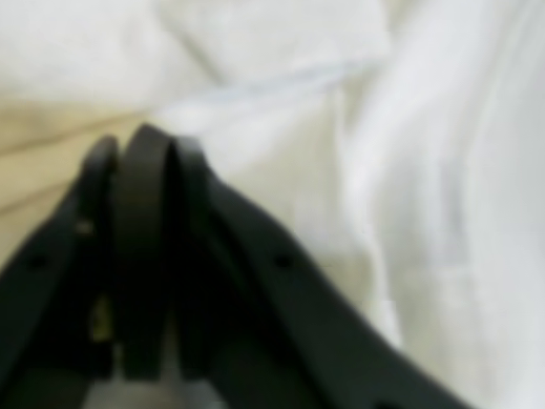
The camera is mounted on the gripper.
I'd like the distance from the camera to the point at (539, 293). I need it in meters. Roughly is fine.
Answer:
0.16 meters from the camera.
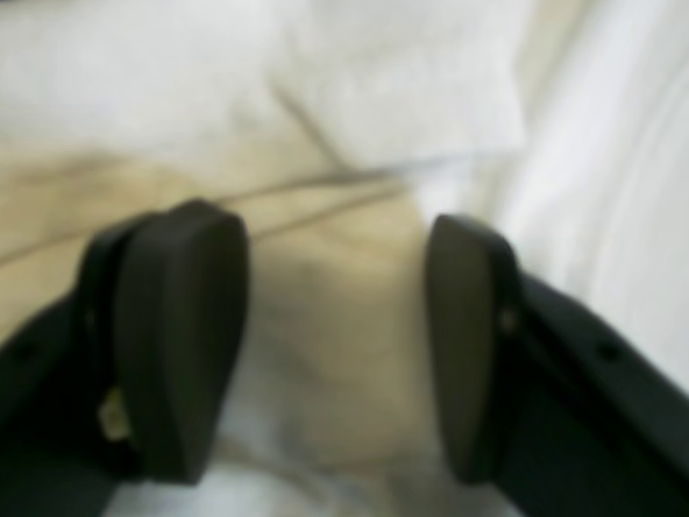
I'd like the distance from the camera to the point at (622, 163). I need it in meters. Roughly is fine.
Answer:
0.15 meters from the camera.
